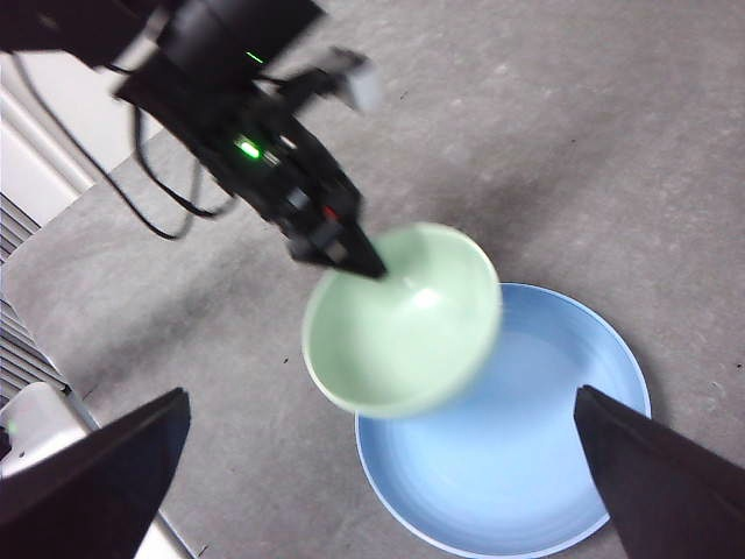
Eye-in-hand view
The green bowl at (394, 344) is located 26 cm from the end effector's fingertips.
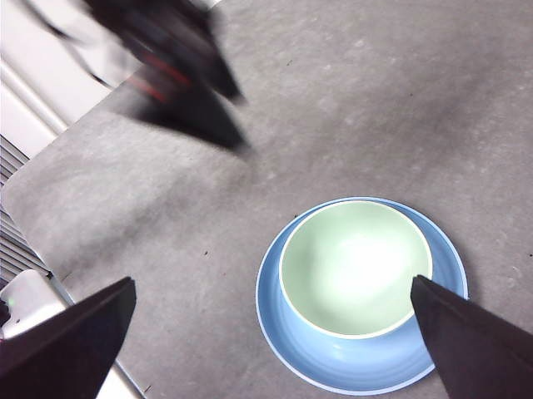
The blue plate at (384, 363) is located 26 cm from the end effector's fingertips.
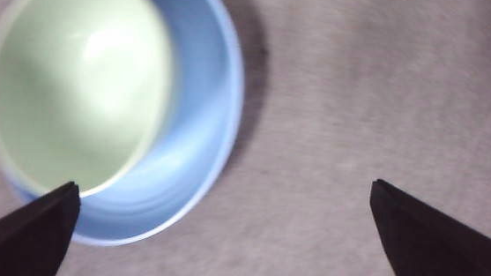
The blue plate at (174, 176) is located 16 cm from the end effector's fingertips.
